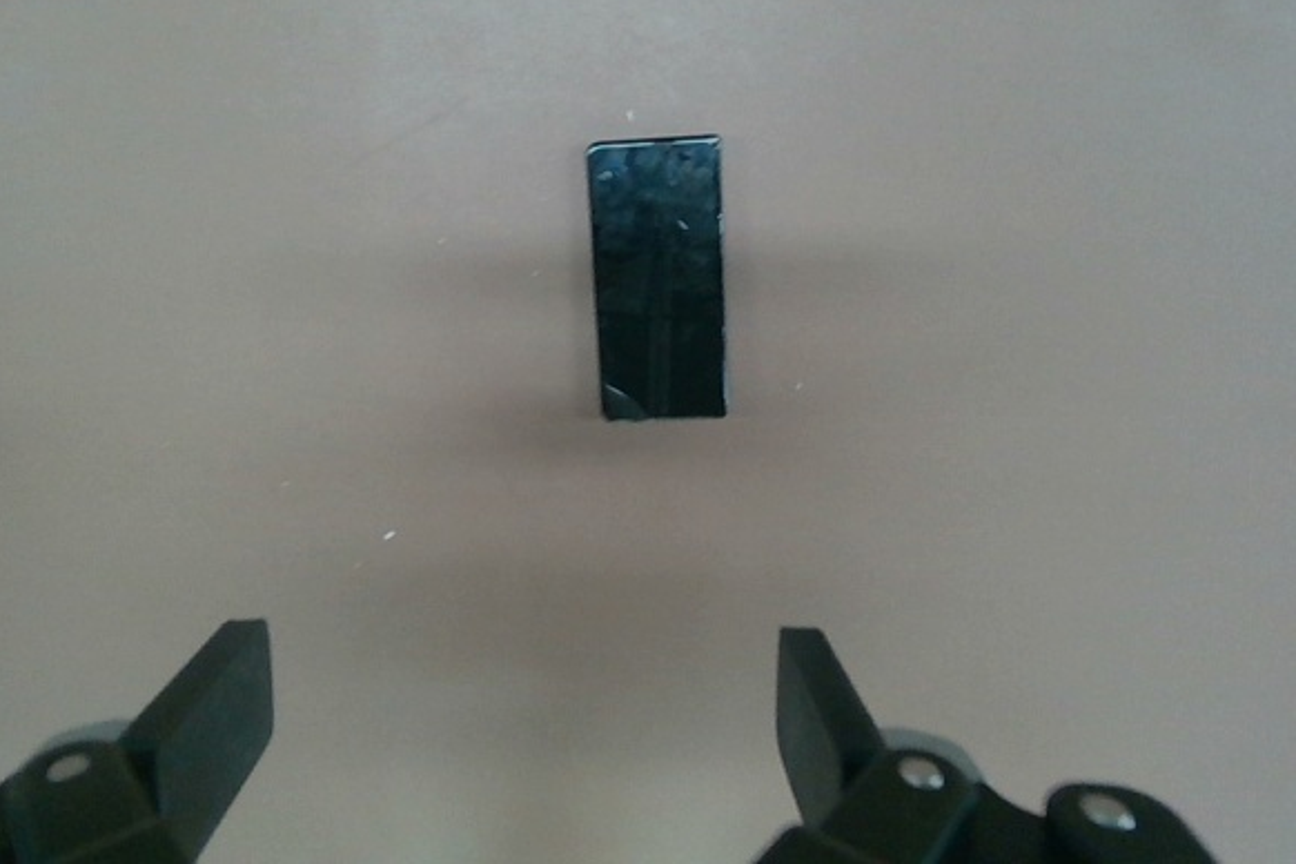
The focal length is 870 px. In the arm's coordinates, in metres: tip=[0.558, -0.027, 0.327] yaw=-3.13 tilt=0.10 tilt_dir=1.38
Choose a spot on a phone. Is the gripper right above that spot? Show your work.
Phone: pixel (660, 281)
Spot straight below the gripper: (575, 316)
Error right in the image ≈ 0.046 m
Error up in the image ≈ 0.020 m
Image right, in the arm's axes = (cos(yaw), sin(yaw)) = (cos(-3.13), sin(-3.13)) = (-1.000, -0.012)
Image up, in the arm's axes = (-sin(yaw), cos(yaw)) = (0.012, -1.000)
Move = error right × image right + error up × image up = 0.046 × (-1.000, -0.012) + 0.020 × (0.012, -1.000) = (-0.046, -0.021) m
New position = tip + move = (0.558, -0.027) + (-0.046, -0.021) = (0.512, -0.048) m
Distance to move = √((-0.046)² + (-0.021)²) = 0.051 m
Lined up (within 0.02 m)? 0.051 ≥ 0.02, so no
